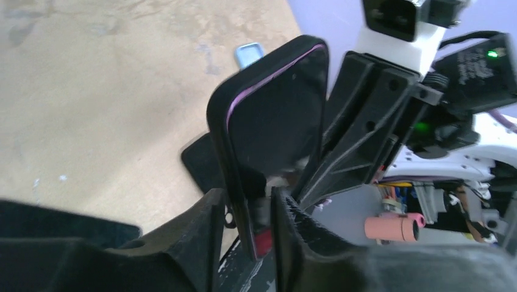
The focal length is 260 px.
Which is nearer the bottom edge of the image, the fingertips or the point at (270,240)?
The point at (270,240).
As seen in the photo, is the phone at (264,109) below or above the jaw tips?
Above.
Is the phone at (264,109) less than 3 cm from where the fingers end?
No.
